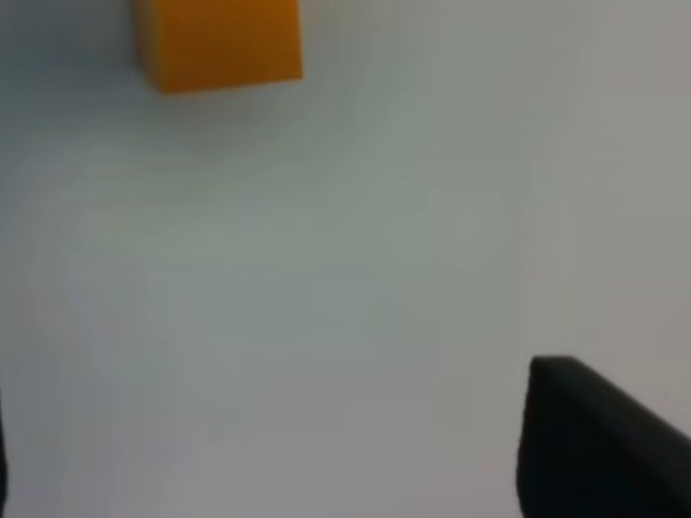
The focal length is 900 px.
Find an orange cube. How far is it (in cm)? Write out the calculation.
Location: (214, 0)
Edge pixels: (135, 14), (296, 1)
Apparent span = √((296 − 135)² + (14 − 1)²) = 162 px
Real span ≈ 4.6 cm
Depth = focal length × real span / apparent span = 900 × 4.6 / 162 = 25.6 cm
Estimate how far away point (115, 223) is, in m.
0.273
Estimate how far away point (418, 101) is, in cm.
28.6
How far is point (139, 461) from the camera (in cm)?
28.8
